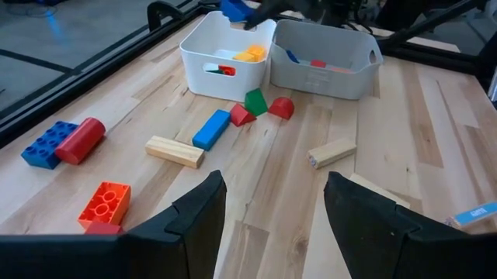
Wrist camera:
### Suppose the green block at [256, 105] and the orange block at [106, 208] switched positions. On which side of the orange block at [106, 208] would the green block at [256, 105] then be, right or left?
left

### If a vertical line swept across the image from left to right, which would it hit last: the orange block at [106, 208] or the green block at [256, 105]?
the green block

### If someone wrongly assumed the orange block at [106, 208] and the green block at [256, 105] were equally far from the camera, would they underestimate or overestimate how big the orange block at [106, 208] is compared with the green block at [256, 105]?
overestimate

